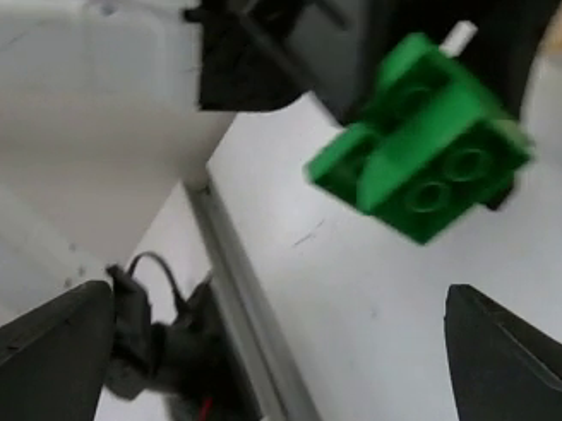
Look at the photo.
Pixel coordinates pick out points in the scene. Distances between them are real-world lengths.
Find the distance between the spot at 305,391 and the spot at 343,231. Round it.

Roughly 5 inches in a straight line.

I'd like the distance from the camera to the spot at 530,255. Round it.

It's roughly 15 inches from the lens.

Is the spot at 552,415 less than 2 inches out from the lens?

no

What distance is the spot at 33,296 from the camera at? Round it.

Around 19 inches.

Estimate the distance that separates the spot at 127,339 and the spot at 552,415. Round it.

About 19 inches apart.

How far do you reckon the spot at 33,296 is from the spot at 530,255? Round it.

I'd say 13 inches.

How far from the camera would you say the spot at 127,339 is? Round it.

About 21 inches from the camera.

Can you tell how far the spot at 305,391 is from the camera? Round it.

Around 20 inches.

